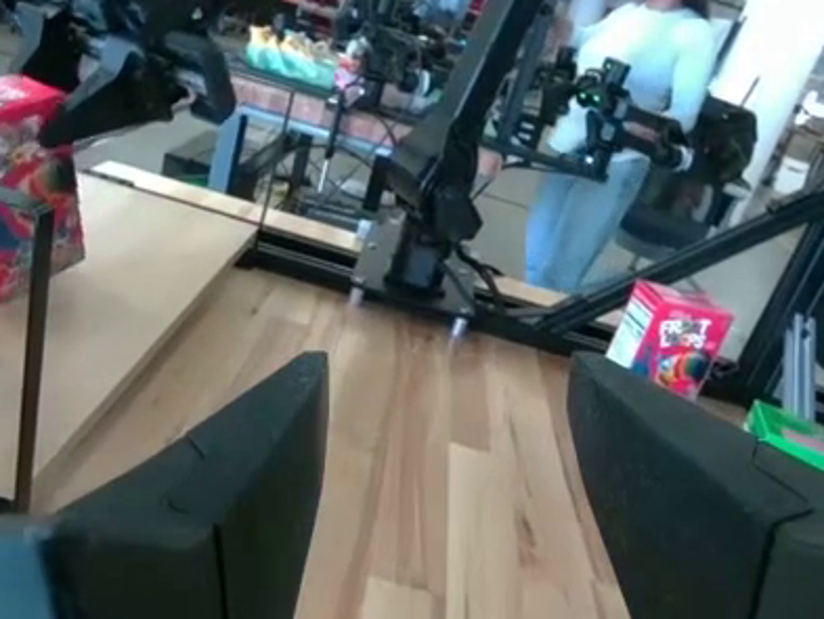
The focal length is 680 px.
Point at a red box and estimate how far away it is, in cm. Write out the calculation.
Position in the image: (674, 324)
Endpoints: (626, 314), (715, 355)
Apparent size = √((715 - 626)² + (355 - 314)²) = 98 px
Physical size ≈ 8.0 cm
Distance from the camera = focal length · physical size / apparent size = 680 · 8.0 / 98 = 55.5 cm
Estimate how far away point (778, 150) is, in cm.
418.7
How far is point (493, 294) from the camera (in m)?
0.703
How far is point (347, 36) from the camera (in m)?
1.770
